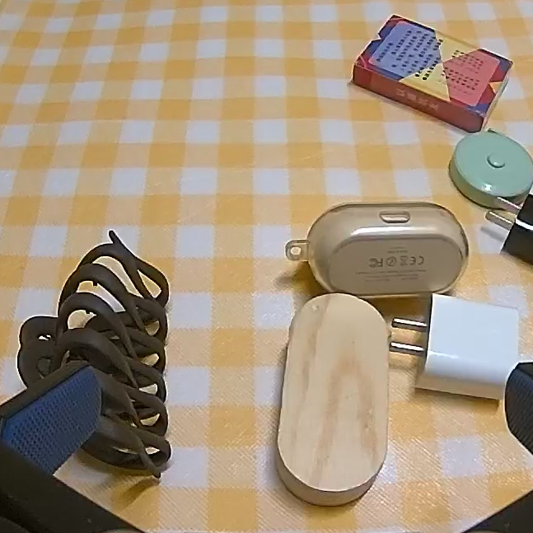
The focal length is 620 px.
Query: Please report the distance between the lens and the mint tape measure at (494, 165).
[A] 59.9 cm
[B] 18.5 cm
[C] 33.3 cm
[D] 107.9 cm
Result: [C] 33.3 cm
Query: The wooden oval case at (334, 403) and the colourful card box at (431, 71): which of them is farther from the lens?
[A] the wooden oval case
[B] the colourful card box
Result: [B] the colourful card box
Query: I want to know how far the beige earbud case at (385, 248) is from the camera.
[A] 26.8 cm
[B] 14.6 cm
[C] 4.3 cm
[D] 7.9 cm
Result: [A] 26.8 cm
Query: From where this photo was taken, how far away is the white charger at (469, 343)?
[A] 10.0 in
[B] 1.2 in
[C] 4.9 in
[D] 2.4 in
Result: [A] 10.0 in
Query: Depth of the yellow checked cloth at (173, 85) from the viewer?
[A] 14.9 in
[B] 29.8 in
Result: [A] 14.9 in
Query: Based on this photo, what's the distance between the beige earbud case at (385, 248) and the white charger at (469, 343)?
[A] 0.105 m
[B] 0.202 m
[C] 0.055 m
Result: [C] 0.055 m
